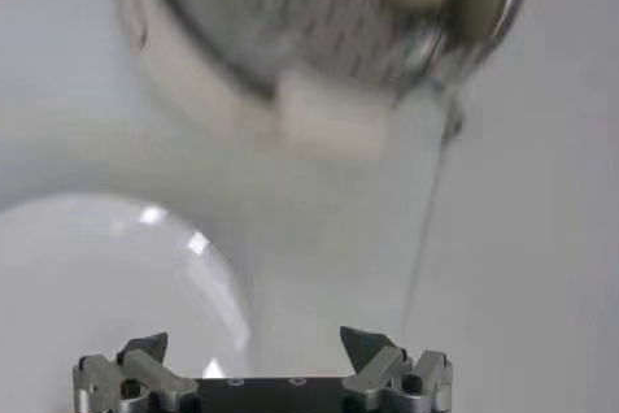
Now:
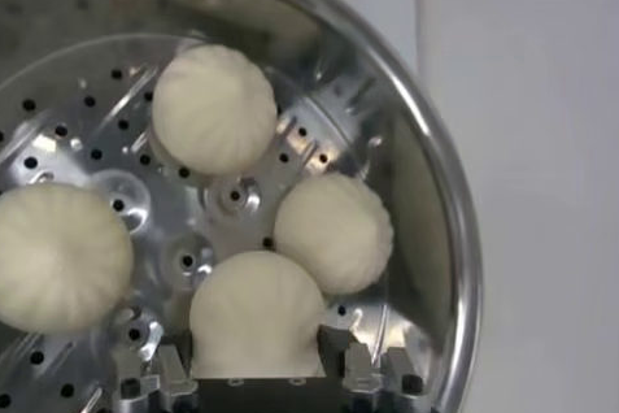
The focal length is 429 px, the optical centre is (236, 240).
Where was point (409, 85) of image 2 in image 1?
out of view
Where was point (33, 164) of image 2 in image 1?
out of view
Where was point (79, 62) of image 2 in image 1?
out of view
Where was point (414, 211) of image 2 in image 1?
out of view
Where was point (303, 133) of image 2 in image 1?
out of view
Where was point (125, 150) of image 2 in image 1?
out of view
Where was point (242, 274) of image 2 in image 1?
out of view
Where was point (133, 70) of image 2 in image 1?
out of view
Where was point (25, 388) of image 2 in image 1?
out of view
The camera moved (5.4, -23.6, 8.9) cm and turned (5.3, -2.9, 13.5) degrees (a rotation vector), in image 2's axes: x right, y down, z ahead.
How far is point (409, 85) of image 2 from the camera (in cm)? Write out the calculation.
In image 1: out of view, so can't triangulate
Depth ≈ 24.1 cm
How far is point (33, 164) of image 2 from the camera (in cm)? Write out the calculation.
In image 1: out of view, so can't triangulate
Depth ≈ 23.8 cm
